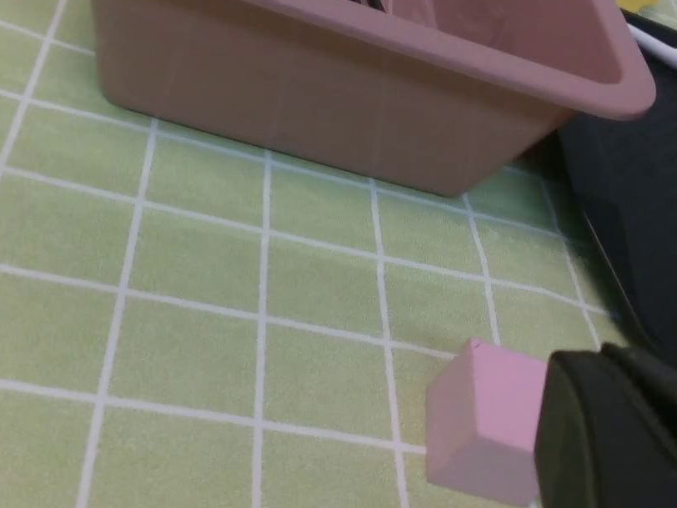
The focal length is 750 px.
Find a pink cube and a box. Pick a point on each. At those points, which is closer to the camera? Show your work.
Pink cube: pixel (490, 421), depth ≈ 22.6 cm
Box: pixel (312, 67), depth ≈ 26.7 cm
Depths: 22.6 < 26.7
Closer to the camera: pink cube
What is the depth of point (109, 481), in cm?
20.6
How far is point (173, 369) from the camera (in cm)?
23.5
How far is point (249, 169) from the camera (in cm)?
30.6
